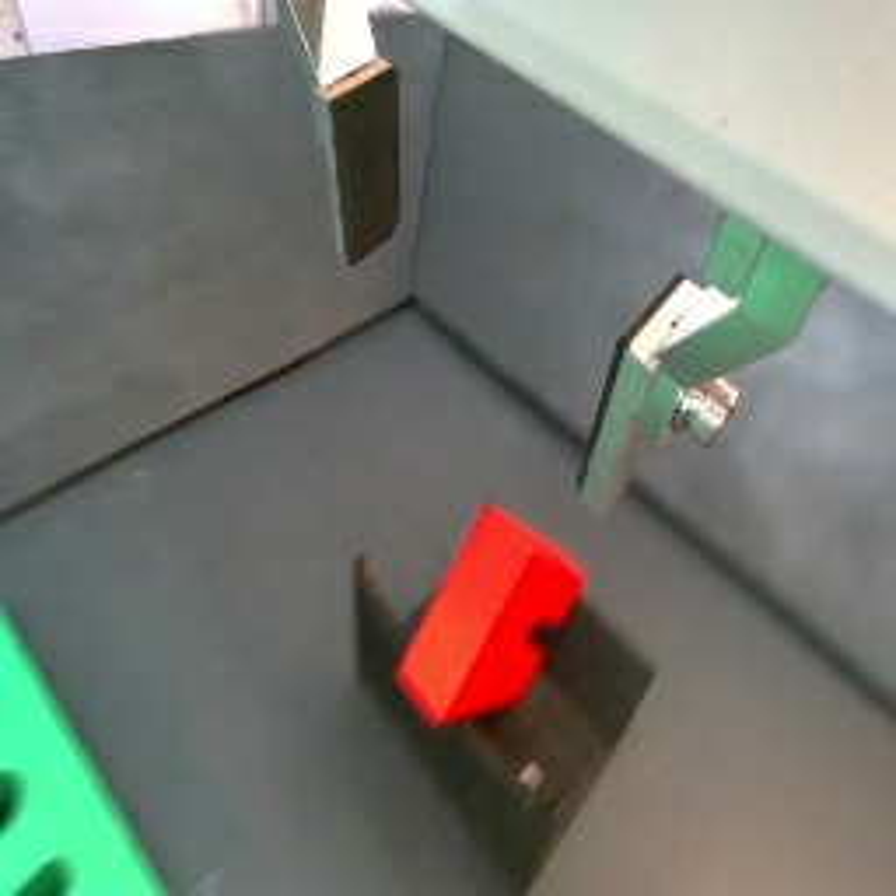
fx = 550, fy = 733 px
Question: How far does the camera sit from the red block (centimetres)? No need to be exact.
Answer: 21 centimeters.

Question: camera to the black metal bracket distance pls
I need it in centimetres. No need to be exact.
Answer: 27 centimeters.

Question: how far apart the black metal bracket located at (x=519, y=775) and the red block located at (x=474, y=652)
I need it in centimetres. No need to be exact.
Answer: 9 centimeters.

